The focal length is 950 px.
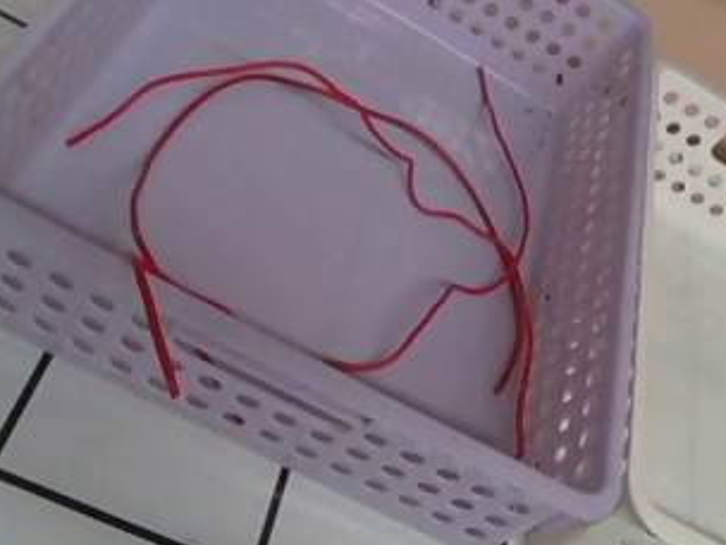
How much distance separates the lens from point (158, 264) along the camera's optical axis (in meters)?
0.39

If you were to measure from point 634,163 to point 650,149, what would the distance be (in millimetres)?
14

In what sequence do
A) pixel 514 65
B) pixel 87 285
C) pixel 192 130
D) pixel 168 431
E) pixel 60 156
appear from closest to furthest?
1. pixel 87 285
2. pixel 168 431
3. pixel 60 156
4. pixel 192 130
5. pixel 514 65

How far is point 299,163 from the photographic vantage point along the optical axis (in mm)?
461

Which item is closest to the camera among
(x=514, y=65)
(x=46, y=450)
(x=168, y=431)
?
(x=46, y=450)

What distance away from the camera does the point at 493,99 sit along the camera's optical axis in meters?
0.56

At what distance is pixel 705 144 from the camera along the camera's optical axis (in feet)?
1.77

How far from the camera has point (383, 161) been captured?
0.49 metres

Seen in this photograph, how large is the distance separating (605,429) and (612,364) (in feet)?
0.10

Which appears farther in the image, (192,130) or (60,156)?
(192,130)

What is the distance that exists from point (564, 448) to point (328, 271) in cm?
13.4

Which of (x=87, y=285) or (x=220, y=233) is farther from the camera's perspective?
(x=220, y=233)

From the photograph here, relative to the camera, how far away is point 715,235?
1.896 feet

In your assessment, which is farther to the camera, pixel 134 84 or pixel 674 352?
pixel 674 352

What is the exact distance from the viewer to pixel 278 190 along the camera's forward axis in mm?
446

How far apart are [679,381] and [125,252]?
0.29m

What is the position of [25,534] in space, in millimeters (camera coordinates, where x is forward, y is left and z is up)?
(314, 111, -86)

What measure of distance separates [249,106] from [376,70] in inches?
3.64

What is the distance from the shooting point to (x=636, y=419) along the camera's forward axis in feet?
1.15

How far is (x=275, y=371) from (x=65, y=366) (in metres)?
0.10

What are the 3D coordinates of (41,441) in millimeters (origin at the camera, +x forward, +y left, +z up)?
(334, 112, -59)

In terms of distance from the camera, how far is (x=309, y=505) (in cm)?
36.5

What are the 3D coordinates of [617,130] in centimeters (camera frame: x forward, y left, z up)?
(48.9, -13.3, 7.4)
